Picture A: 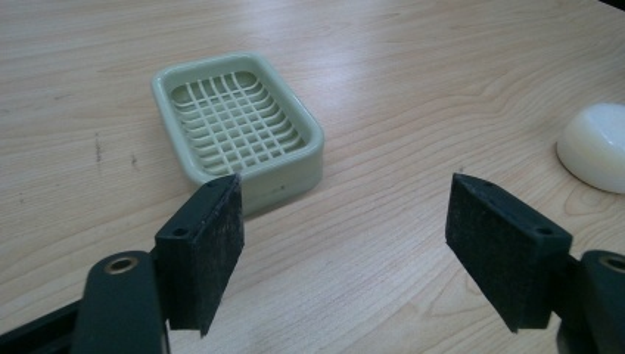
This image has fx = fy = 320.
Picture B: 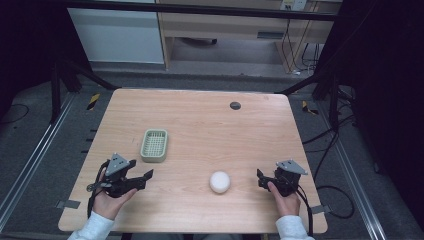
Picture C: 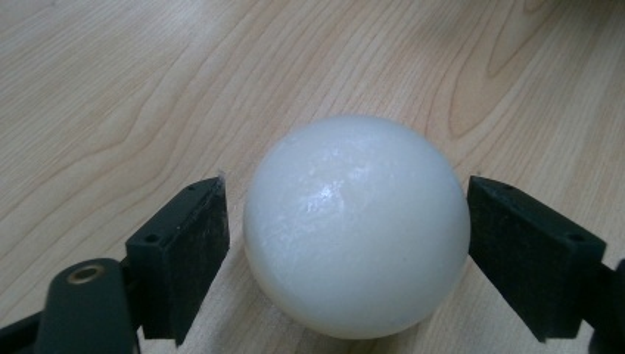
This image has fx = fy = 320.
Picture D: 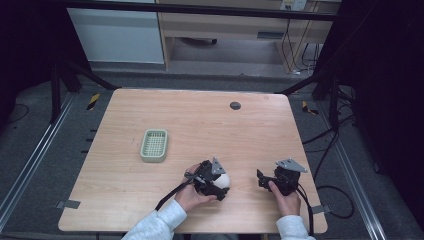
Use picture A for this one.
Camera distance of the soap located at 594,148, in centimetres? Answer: Approximately 21.3 cm
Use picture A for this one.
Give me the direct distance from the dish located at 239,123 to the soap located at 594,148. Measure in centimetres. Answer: Approximately 24.1 cm
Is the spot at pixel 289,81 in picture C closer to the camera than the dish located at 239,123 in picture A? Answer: Yes
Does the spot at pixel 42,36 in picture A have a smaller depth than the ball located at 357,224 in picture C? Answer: No
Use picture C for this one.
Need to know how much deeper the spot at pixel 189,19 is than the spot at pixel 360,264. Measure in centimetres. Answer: Approximately 8.6 cm
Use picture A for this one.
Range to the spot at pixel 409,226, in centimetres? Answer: Approximately 19.6 cm
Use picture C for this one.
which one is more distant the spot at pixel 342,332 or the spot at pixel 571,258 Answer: The spot at pixel 342,332
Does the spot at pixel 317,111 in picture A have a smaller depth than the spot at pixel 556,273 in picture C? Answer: No
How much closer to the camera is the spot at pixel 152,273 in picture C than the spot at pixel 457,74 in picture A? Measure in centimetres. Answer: 24.6 cm
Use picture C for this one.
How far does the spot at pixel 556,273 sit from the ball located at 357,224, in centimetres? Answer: Approximately 4.2 cm
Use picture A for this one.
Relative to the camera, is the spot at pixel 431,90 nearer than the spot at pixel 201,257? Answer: No
